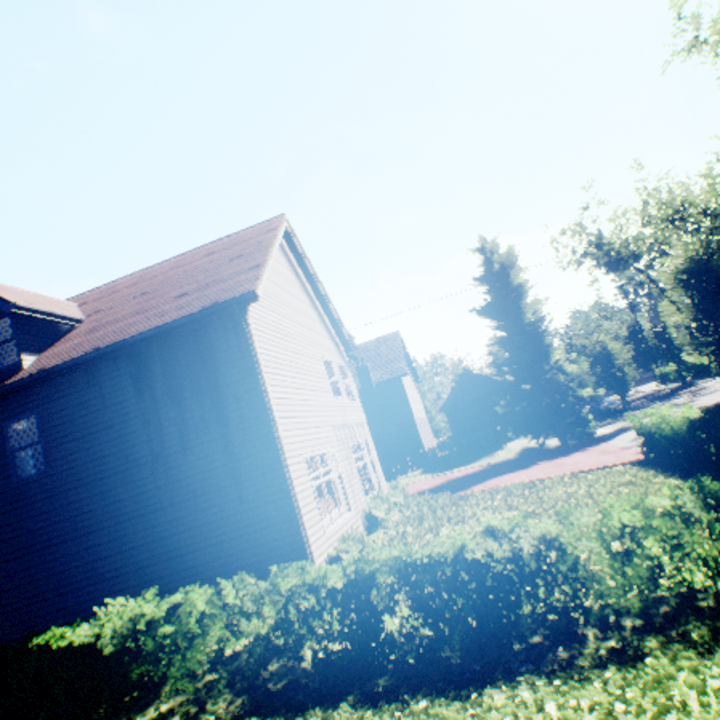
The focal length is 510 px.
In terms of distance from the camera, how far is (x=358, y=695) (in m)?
6.94

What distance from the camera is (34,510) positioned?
13.7 meters

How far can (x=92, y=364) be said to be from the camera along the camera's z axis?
13772mm

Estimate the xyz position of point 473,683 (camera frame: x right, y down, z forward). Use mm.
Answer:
(1416, 3956, 6519)

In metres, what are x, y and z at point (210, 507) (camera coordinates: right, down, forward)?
(-3.51, 3.47, 12.67)

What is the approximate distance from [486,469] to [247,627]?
22866mm

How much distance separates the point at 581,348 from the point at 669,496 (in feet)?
119

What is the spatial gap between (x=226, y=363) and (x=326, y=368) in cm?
613

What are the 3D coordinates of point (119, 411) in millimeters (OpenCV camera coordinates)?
(-6055, 1260, 13462)

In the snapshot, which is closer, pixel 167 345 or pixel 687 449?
pixel 167 345

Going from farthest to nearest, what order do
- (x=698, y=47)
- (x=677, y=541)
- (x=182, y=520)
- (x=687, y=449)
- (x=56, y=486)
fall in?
(x=698, y=47) > (x=687, y=449) > (x=56, y=486) > (x=182, y=520) > (x=677, y=541)

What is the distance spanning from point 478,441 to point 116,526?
26546mm

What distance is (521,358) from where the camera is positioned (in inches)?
1254

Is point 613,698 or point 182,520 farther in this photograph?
point 182,520

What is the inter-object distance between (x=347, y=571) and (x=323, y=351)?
11720 mm

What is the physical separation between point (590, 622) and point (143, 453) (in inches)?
415

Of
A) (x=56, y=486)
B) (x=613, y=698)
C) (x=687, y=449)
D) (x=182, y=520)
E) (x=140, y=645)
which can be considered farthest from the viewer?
(x=687, y=449)

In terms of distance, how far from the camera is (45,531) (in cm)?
1356

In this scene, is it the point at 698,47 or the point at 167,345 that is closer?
the point at 167,345

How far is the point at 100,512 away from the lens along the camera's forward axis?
1329 cm

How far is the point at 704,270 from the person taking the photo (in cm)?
1581

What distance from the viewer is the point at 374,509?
55.9 ft

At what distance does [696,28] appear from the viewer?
23.0m
